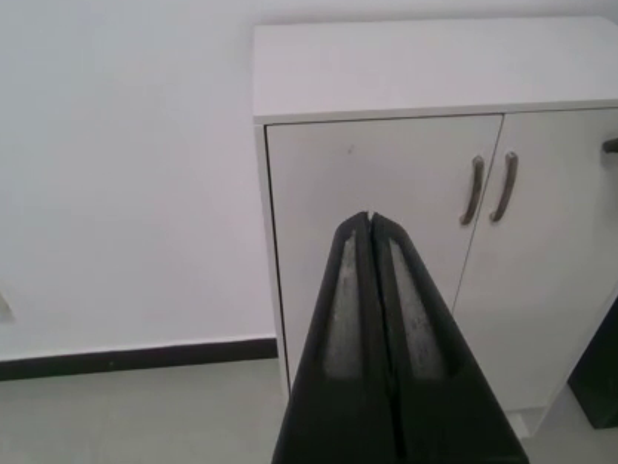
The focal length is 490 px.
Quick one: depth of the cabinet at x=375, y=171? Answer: About 52.0 cm.
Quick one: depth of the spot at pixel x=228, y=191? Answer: About 85.8 cm.
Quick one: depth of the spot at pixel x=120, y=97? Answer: About 73.7 cm.
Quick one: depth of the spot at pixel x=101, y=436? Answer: About 103.4 cm.
